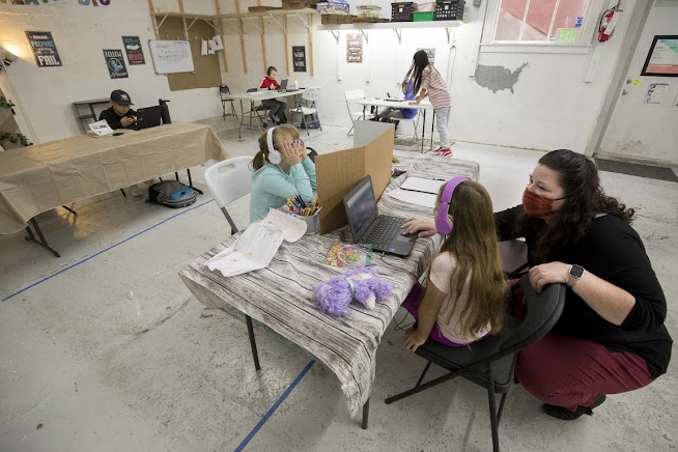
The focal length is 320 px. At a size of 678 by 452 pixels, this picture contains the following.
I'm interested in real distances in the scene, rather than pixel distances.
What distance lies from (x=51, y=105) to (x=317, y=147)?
4.48 metres

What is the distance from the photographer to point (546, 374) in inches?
48.8

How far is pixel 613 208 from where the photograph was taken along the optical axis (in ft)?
3.90

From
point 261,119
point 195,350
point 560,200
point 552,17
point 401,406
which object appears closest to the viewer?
point 560,200

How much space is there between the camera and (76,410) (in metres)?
1.54

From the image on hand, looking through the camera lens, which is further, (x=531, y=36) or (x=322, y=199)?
(x=531, y=36)

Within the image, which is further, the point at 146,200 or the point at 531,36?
the point at 531,36

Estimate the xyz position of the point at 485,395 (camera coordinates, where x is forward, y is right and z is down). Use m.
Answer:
(1.56, 0.71, 0.82)

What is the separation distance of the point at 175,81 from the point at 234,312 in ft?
23.1

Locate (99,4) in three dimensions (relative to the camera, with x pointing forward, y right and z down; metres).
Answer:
(5.65, -4.22, -3.89)

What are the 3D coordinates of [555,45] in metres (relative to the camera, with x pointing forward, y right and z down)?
(4.58, 3.09, -2.59)

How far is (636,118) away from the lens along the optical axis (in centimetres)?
466

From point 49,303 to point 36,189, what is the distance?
911mm

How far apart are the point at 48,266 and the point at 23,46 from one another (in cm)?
458

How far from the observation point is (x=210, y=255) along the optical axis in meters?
1.33

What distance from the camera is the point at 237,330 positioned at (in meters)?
1.96

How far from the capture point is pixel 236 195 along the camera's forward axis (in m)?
2.09

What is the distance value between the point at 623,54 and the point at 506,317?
5110mm

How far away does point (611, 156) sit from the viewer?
497 cm

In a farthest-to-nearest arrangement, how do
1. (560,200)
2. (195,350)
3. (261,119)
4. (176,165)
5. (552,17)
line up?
(261,119), (552,17), (176,165), (195,350), (560,200)

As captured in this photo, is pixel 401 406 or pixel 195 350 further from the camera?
pixel 195 350

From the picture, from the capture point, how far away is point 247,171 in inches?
83.1

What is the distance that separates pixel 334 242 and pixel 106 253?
239 centimetres
